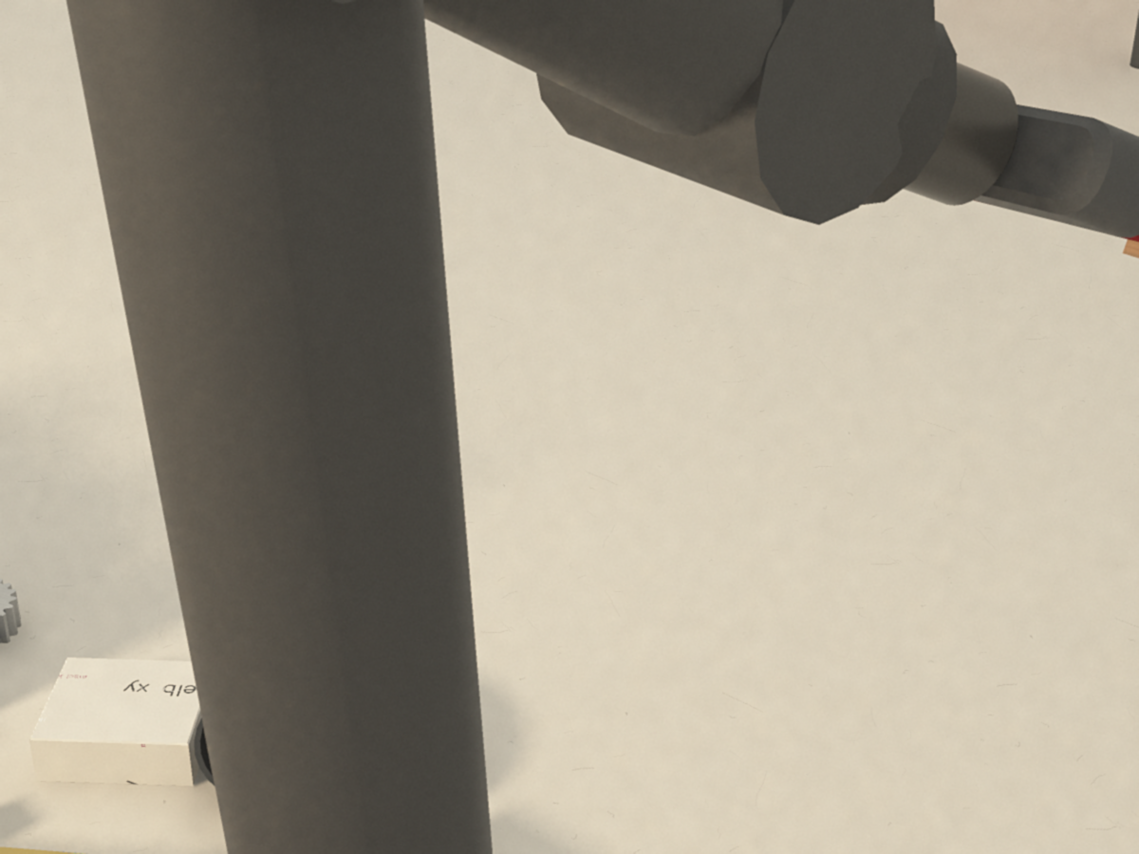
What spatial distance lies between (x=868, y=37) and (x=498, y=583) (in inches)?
22.49

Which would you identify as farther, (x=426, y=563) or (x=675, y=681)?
(x=675, y=681)

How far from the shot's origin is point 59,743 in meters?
0.918

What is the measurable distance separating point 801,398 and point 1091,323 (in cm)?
27.0

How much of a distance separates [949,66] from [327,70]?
0.331m

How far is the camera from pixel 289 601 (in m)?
0.409

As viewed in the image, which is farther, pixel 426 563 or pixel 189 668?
pixel 189 668

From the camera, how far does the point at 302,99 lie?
0.348 m

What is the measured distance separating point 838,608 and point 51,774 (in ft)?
1.488

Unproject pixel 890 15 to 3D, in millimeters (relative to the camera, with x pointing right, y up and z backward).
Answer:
(104, 133, -587)

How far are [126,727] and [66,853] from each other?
106mm

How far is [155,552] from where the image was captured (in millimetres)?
1116

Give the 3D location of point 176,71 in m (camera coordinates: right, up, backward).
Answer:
(-0.074, 0.067, -0.343)

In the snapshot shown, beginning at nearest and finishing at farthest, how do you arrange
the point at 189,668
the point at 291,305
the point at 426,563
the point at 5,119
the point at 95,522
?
1. the point at 291,305
2. the point at 426,563
3. the point at 189,668
4. the point at 95,522
5. the point at 5,119

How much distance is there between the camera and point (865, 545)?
113.2cm

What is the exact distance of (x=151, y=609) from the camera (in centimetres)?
106.4

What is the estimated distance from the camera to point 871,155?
608 mm

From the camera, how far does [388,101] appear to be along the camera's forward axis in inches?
14.25

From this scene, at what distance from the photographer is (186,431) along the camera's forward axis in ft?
1.285

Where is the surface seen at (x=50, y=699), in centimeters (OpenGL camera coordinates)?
(-27.0, -14.2, -94.5)

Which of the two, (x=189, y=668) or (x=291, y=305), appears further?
(x=189, y=668)

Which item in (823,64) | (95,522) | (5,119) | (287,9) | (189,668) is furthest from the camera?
(5,119)

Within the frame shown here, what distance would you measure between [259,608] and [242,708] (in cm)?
3.4
